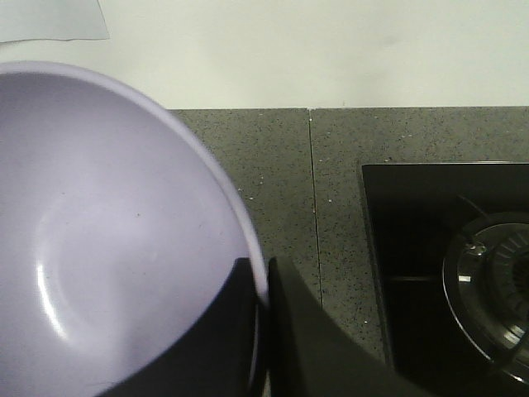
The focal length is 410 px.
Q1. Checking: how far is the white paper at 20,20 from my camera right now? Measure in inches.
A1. 18

